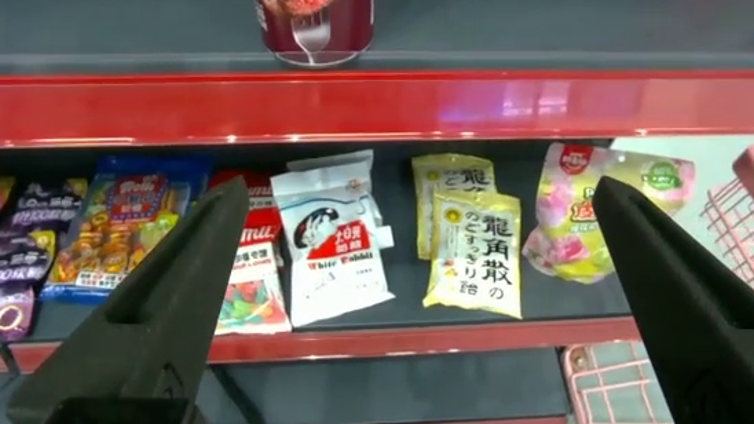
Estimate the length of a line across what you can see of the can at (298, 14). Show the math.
Real size ≈ 6.2 cm
Edges: (257, 14), (373, 14)
Size in the image = 373 − 257 = 116 px
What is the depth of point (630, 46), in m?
0.277
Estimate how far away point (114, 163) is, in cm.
70.4
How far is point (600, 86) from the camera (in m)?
0.273
